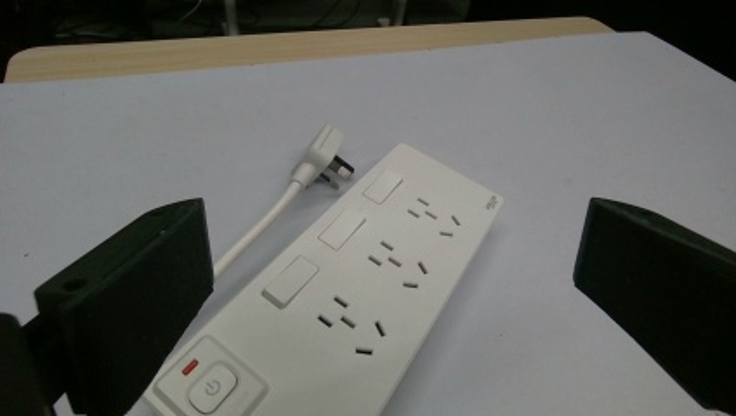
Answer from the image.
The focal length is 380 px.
> What's the z-distance of point <105, 208> from the camera (cm)?
Approximately 23.1 cm.
> From the camera, how far is point <143, 18> (cm)?
The camera is 164.3 cm from point <143, 18>.
> camera-to-point <598, 42> minus camera-to-point <337, 260> (cm)?
The gap is 32.4 cm.
> Less than 40 cm from the camera: is that where point <532, 347> is? (yes/no)
yes
> Depth ordering question: point <275, 378> in front of point <422, 49> relative to the camera? (yes/no)
yes
> Next, the distance between point <105, 208> and point <337, 260>. Answer in cm.
roughly 15.1 cm
> Now find how far point <143, 18> is from point <275, 378>. Answer in cm.
Just about 198.2 cm.
